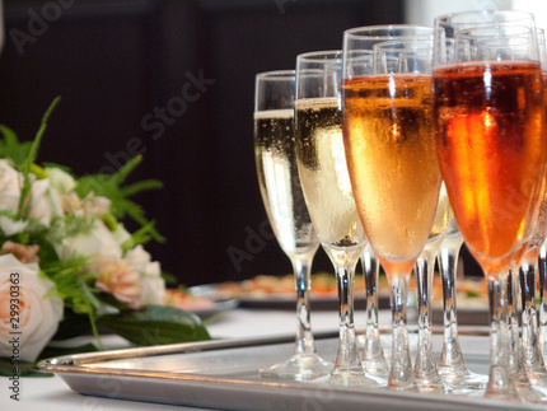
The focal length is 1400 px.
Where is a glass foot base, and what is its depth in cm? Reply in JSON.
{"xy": [299, 368], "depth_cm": 92.7}
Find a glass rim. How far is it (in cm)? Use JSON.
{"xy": [482, 13], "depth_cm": 76.0}
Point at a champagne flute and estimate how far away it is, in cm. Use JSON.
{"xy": [490, 149], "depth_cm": 75.0}
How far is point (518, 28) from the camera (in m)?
0.761
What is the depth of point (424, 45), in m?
0.820
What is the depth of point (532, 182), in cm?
75.6
